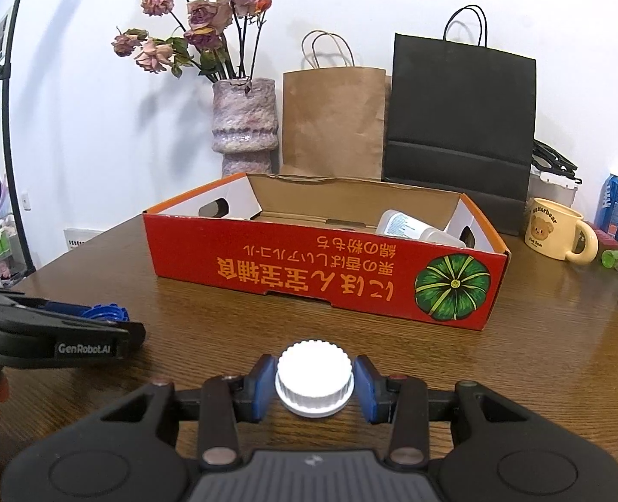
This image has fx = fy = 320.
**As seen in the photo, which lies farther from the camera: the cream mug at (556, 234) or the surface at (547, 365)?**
cream mug at (556, 234)

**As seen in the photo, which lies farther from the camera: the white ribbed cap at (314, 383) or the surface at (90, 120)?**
surface at (90, 120)

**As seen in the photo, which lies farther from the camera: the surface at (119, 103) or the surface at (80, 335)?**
surface at (119, 103)

